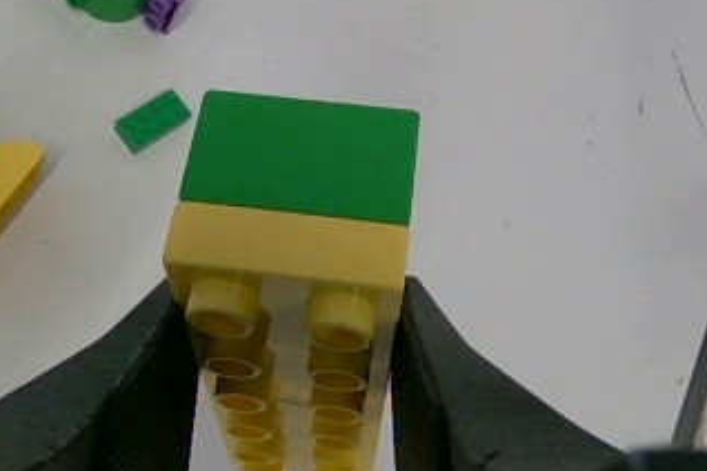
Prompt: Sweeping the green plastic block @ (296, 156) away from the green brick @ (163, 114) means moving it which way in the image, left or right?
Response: right

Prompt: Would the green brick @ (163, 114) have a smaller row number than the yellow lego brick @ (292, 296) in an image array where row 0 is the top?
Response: yes

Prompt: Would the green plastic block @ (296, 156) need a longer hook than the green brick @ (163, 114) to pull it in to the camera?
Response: no

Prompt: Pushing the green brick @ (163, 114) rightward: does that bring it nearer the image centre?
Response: yes

